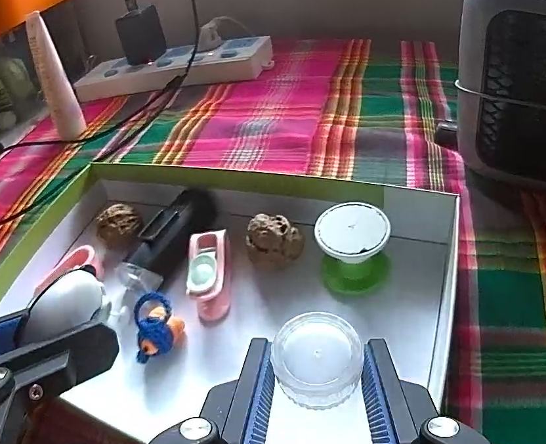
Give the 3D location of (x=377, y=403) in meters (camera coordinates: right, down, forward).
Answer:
(0.025, 0.044, 0.088)

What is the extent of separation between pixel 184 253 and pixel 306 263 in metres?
0.069

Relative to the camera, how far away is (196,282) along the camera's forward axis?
0.185 meters

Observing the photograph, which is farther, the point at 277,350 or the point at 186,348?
the point at 186,348

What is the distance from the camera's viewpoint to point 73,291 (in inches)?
4.84

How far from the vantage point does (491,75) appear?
18.4 cm

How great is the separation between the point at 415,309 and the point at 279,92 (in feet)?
0.854

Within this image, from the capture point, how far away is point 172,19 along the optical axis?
53.9 cm

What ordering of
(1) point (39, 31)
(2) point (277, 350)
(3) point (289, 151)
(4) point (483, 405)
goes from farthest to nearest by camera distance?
(1) point (39, 31)
(3) point (289, 151)
(4) point (483, 405)
(2) point (277, 350)

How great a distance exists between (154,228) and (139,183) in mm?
55

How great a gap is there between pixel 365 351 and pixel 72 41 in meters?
0.656

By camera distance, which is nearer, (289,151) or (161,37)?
(289,151)

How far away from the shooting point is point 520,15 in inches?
6.14

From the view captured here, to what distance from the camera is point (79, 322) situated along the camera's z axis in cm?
12.1

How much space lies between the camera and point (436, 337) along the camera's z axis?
0.536 ft

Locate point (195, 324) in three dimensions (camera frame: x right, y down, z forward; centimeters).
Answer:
(-3.9, 5.0, 19.4)

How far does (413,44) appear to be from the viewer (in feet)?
1.402

